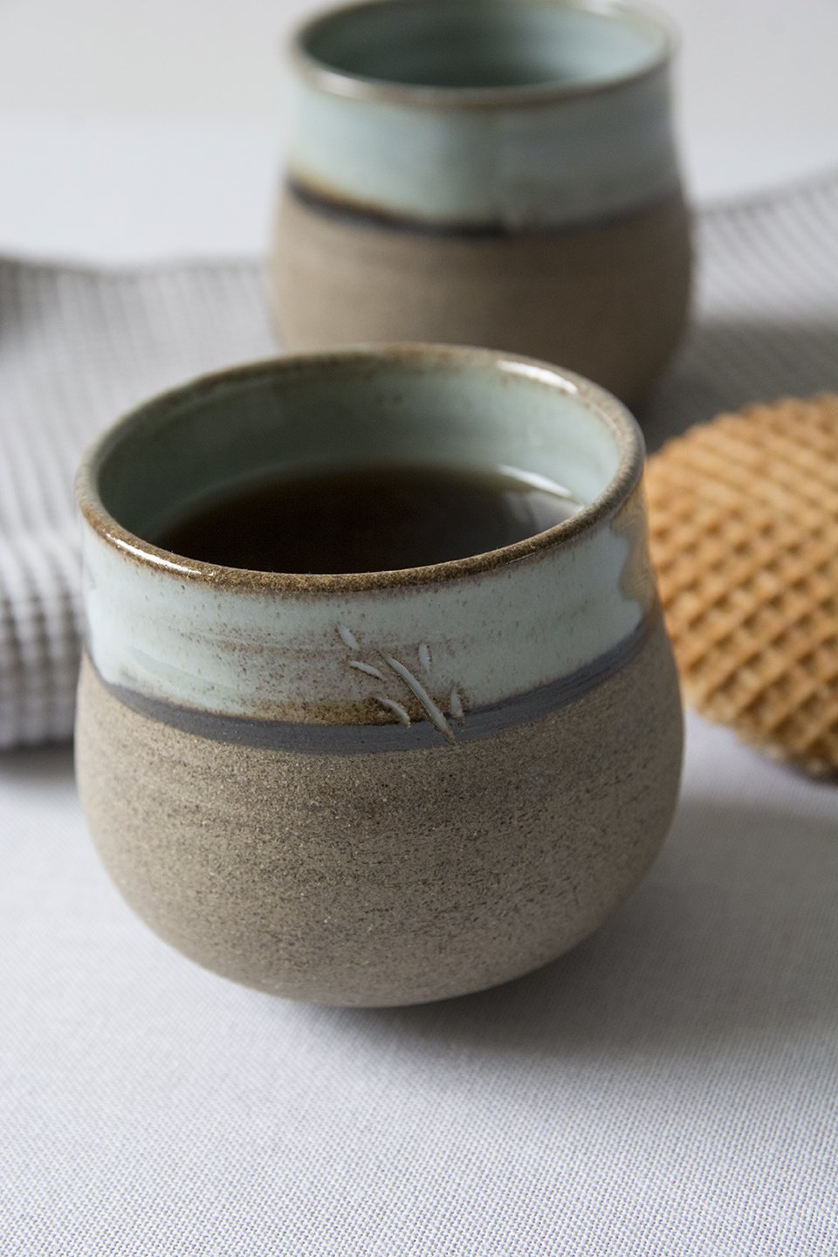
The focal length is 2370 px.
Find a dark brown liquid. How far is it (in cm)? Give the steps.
Location: (371, 519)
Edges: (156, 539), (578, 504)
Span in pixels = √((578 - 156)² + (539 - 504)²) = 423 px
Actual span ≈ 6.8 cm
Distance from the camera = focal length · actual span / span in pixels = 2370 · 6.8 / 423 = 38.1 cm
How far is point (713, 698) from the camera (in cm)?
41.6
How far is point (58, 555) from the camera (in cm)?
44.0
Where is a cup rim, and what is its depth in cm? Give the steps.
Location: (367, 580)
Edges: (80, 504), (643, 449)
Span in pixels = √((643 - 80)² + (504 - 449)²) = 566 px
Actual span ≈ 7.9 cm
Distance from the camera = focal length · actual span / span in pixels = 2370 · 7.9 / 566 = 33.1 cm
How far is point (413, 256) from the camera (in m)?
0.480
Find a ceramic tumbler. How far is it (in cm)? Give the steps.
Location: (374, 688)
Edges: (363, 351), (388, 999)
Span in pixels = √((388 - 363)² + (999 - 351)²) = 648 px
Actual span ≈ 9.0 cm
Distance from the camera = focal length · actual span / span in pixels = 2370 · 9.0 / 648 = 32.9 cm
